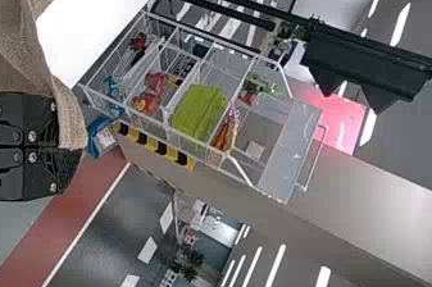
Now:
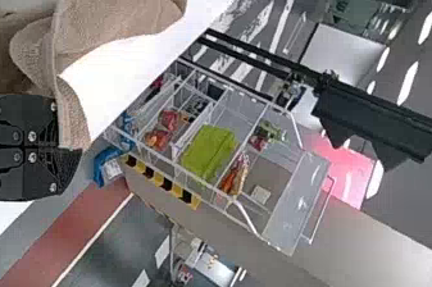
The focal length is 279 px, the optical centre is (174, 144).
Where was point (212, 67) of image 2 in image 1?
[197, 25]
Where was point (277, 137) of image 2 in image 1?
[267, 90]
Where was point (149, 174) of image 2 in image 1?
[143, 141]
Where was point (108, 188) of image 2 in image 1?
[103, 159]
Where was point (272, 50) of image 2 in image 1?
[259, 2]
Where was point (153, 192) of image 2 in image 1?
[149, 159]
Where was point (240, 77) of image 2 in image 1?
[228, 34]
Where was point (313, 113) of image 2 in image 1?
[302, 62]
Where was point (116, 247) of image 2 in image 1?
[120, 217]
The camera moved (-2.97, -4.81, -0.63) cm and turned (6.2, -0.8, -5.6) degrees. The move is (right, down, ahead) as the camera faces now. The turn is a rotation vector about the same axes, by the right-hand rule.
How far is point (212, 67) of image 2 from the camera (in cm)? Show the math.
In image 1: (197, 25)
Lens distortion: small
Corrected for the turn = (197, 25) rotated by (-6.2, 0.8, 5.6) degrees = (210, 62)
Disparity in y = 62 - 67 = -5 px, too small to triangulate
Depth by eye ≈ 323.5 cm
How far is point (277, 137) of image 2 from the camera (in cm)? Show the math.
In image 1: (267, 90)
Lens distortion: small
Corrected for the turn = (267, 90) rotated by (-6.2, 0.8, 5.6) degrees = (273, 130)
Disparity in y = 130 - 137 = -7 px, too small to triangulate
Depth by eye ≈ 181.4 cm
